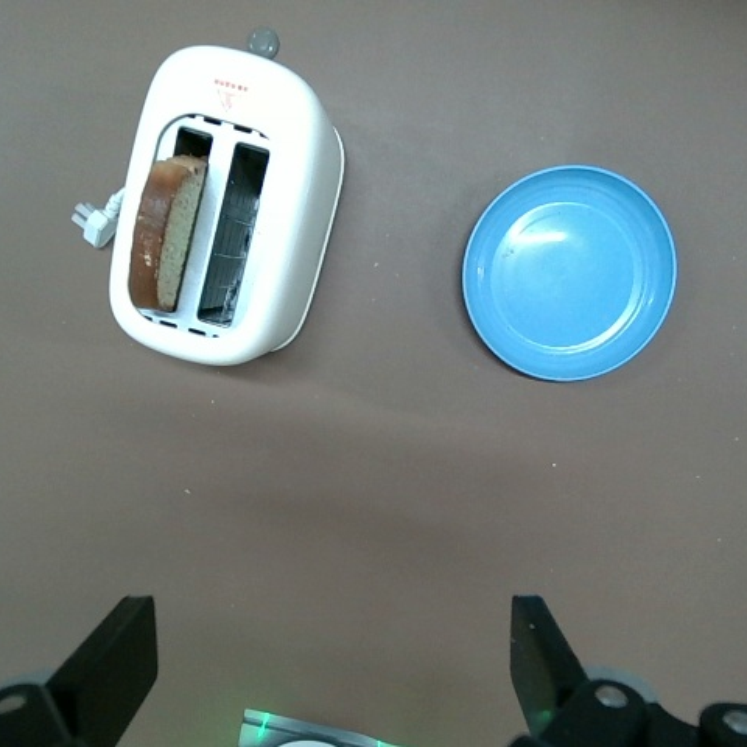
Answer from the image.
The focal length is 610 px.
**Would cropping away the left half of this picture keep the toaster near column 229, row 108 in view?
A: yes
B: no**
B

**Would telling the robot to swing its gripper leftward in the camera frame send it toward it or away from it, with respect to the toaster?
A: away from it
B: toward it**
B

